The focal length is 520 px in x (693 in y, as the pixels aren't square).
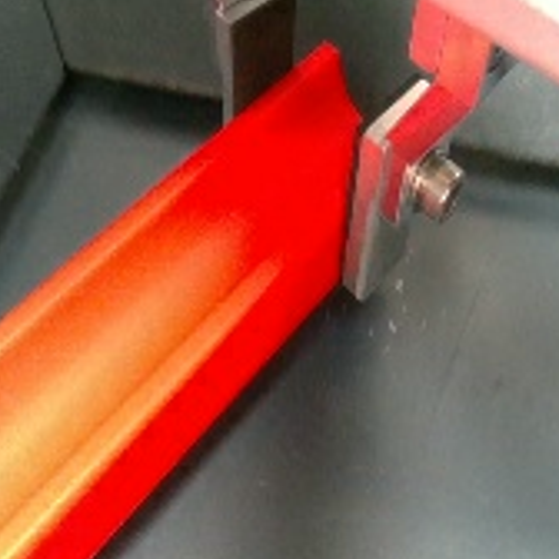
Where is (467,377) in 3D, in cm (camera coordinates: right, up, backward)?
(5.5, -2.2, -15.1)

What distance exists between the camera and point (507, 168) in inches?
7.39

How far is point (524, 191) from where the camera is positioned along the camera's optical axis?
0.608ft

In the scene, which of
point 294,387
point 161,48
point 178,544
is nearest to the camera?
point 178,544

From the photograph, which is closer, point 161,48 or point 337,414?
point 337,414

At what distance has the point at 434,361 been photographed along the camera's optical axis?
154 millimetres

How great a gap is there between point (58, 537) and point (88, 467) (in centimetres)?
1.5

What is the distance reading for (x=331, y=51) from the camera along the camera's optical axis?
0.576ft

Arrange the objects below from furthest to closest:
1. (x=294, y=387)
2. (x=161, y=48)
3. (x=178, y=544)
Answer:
(x=161, y=48) > (x=294, y=387) > (x=178, y=544)

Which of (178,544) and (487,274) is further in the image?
(487,274)

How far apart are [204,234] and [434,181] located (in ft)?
0.21

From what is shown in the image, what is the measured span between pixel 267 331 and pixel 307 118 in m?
0.05

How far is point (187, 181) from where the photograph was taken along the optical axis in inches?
5.86

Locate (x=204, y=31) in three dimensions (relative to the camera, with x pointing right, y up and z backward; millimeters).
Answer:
(-27, 66, -188)

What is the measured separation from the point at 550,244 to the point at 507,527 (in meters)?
0.08

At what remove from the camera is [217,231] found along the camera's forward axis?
15.1cm

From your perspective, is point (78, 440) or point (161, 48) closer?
point (78, 440)

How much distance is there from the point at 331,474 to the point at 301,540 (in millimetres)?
16

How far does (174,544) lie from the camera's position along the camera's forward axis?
12.9 centimetres

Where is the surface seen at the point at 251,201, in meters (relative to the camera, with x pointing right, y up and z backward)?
(-0.008, 0.017, -0.156)

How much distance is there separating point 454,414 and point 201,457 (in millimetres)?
71

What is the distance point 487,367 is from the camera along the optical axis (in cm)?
15.3

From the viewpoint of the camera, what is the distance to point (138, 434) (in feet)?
0.45
